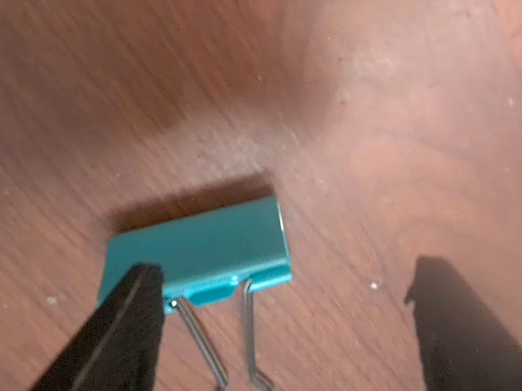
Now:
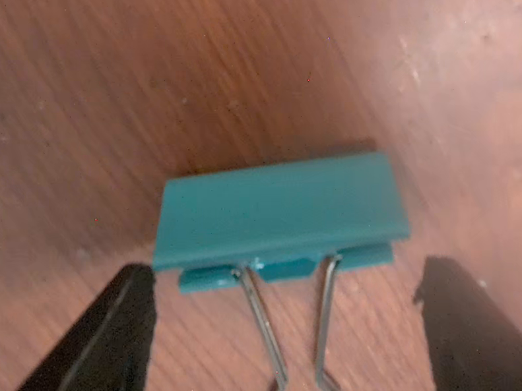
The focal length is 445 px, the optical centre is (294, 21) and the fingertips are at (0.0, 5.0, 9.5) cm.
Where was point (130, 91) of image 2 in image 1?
[76, 174]
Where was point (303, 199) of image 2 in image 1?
[213, 241]
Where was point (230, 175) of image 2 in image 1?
[160, 227]
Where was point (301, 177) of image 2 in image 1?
[213, 224]
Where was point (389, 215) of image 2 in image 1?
[289, 243]
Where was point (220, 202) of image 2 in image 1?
[151, 250]
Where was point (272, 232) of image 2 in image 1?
[198, 266]
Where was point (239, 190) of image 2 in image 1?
[166, 239]
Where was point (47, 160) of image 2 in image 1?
[16, 232]
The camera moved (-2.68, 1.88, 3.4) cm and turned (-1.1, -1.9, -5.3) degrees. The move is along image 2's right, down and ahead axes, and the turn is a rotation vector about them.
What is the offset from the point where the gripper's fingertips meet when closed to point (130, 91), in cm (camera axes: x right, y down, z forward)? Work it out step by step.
Same point in image 1: (76, 174)
Lens distortion: small, but non-square pixels can throw off triangulation
Depth by eye ≈ 10.0 cm
Right of the camera = (x − centre x) × depth ÷ focal length = (130 − 294) × 10.0 ÷ 445 = -3.7 cm
Down from the camera = (y − centre y) × depth ÷ focal length = (91 − 21) × 10.0 ÷ 445 = 1.6 cm
From the fingertips = (right, down, depth) − fingertips = (-3.7, 1.6, 10.0) − (0.0, 5.0, 9.5) = (-3.7, -3.4, 0.5) cm
Between the fingers? no
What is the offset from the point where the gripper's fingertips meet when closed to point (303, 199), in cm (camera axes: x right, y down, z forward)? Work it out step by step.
Same point in image 1: (213, 241)
Lens distortion: small
Without the rotation = (213, 241) rotated by (1.1, 1.9, 5.3) degrees = (210, 222)
Disparity in x = 210 − 303 = -93 px
Pixels from centre = 210 − 294 = -84 px
Depth = (focal length × move right − pixels from centre × move ahead) ÷ disparity = (445 × (-2.68) − (-84) × 3.4) ÷ (-93) = (-1192.6 − (-285.6)) ÷ (-93) = -907 ÷ (-93) = 9.8 cm
Right of the camera ≈ 0.2 cm
Down from the camera ≈ 3.6 cm
From the fingertips = (right, down, depth) − fingertips = (0.2, 3.6, 9.8) − (0.0, 5.0, 9.5) = (0.2, -1.4, 0.3) cm
Between the fingers? maybe
